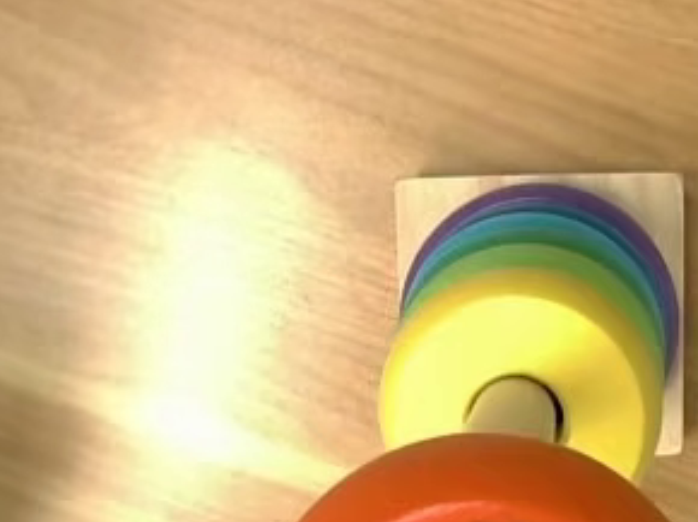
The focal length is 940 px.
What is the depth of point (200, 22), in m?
0.290
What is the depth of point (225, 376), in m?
0.307
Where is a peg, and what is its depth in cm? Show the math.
Location: (513, 412)
Edge pixels: (472, 401), (558, 412)
Apparent size = √((558 - 472)² + (412 - 401)²) = 87 px
Real size ≈ 1.4 cm
Distance = focal length · real size / apparent size = 940 · 1.4 / 87 = 15.1 cm
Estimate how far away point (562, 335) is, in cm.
15.4
